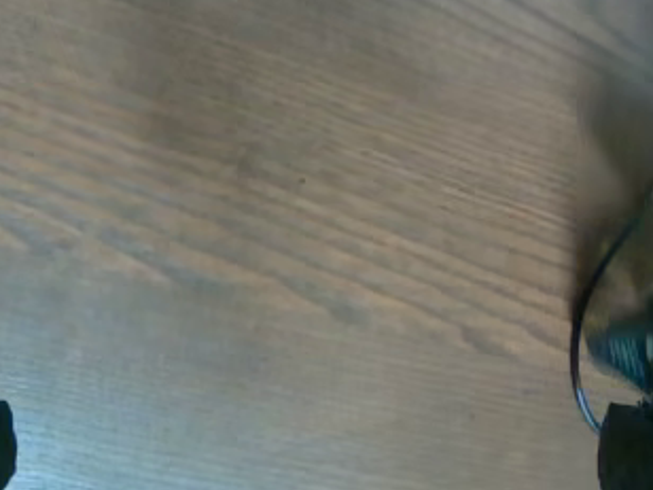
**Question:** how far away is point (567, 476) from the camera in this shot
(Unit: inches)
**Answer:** About 17 in.

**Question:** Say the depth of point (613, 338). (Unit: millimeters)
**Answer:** About 385 mm.

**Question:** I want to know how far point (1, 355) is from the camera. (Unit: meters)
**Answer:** About 0.33 m.

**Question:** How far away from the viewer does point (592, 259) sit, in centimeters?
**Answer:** About 44 cm.

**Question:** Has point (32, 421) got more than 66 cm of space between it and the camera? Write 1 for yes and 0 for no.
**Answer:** 0

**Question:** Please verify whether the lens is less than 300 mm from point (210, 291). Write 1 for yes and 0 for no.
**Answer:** 0

